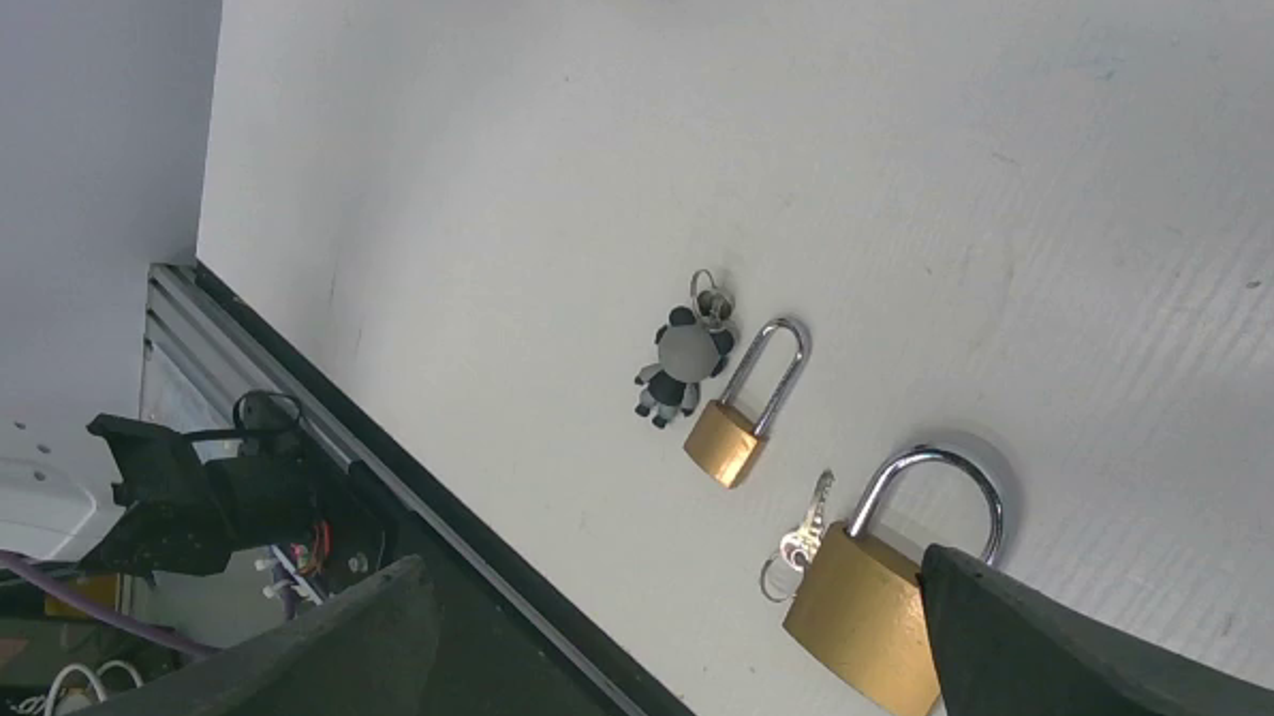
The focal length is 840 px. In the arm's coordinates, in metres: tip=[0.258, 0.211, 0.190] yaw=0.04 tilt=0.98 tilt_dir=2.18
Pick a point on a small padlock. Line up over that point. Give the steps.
Small padlock: at (723, 445)
Where the gripper would land: (1004, 474)
Offset right in the picture ≈ -0.113 m
Offset up in the picture ≈ 0.005 m
Picture right, in the arm's axes = (cos(yaw), sin(yaw)) = (cos(0.04), sin(0.04)) = (0.999, 0.040)
Picture up, in the arm's axes = (-sin(yaw), cos(yaw)) = (-0.040, 0.999)
Move = offset right · picture right + offset up · picture up = -0.113 · (0.999, 0.040) + 0.005 · (-0.040, 0.999) = (-0.113, 0.000) m
Target = tip + move = (0.258, 0.211) + (-0.113, 0.000) = (0.145, 0.211) m
Length of the move = √((-0.113)² + 0.000²) = 0.113 m
Lined up to begin with (within 0.02 m)? 0.113 ≥ 0.02, so no
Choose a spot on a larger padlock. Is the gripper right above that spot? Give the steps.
Larger padlock: at (858, 616)
Where the gripper would land: (1004, 474)
Offset right in the picture ≈ -0.047 m
Offset up in the picture ≈ -0.056 m
Picture right, in the arm's axes = (cos(yaw), sin(yaw)) = (cos(0.04), sin(0.04)) = (0.999, 0.040)
Picture up, in the arm's axes = (-sin(yaw), cos(yaw)) = (-0.040, 0.999)
Move = offset right · picture right + offset up · picture up = -0.047 · (0.999, 0.040) + (-0.056) · (-0.040, 0.999) = (-0.045, -0.058) m
Target = tip + move = (0.258, 0.211) + (-0.045, -0.058) = (0.213, 0.153) m
Length of the move = √((-0.045)² + (-0.058)²) = 0.073 m
Lined up (within 0.02 m)? 0.073 ≥ 0.02, so no
